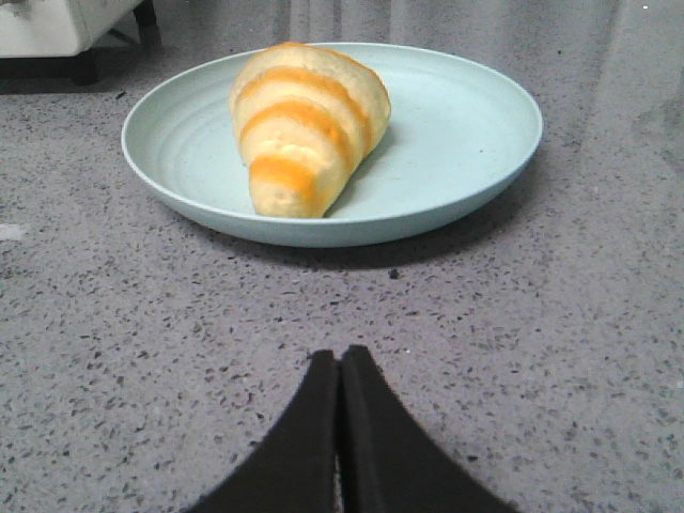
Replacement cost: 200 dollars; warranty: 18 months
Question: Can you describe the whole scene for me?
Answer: A pale blue plate holding a striped, croissant-like item sits on a speckled grey countertop. The dark tips of a gripper reach in from the bottom edge, and part of a white object with dark feet shows at the top left.

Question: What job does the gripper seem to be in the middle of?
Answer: It seems to be either about to pick up the item on the dish or to have just put it there.

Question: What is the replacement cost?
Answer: 200 dollars

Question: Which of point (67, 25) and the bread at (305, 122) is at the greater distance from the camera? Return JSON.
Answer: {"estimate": "point (67, 25)"}

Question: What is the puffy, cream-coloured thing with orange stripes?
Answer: It looks like a croissant, possibly a toy one.

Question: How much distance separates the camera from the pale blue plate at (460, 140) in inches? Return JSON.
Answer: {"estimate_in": 11.1}

